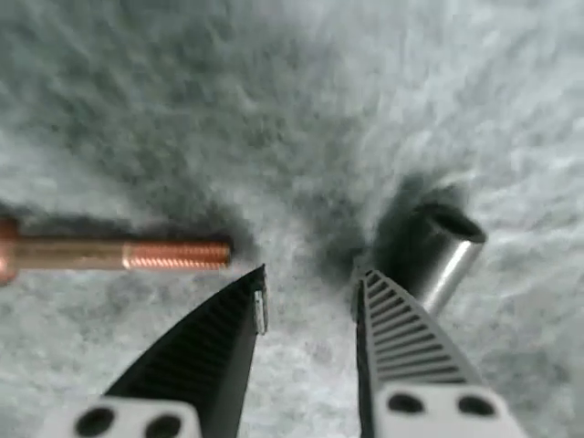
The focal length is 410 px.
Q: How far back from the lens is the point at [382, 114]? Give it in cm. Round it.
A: 10 centimetres
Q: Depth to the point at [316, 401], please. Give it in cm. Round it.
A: 15 centimetres
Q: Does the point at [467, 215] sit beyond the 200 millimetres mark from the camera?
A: no
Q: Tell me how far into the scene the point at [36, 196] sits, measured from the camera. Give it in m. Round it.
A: 0.12 metres
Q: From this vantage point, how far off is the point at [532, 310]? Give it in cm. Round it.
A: 12 centimetres
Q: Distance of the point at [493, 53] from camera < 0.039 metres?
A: no
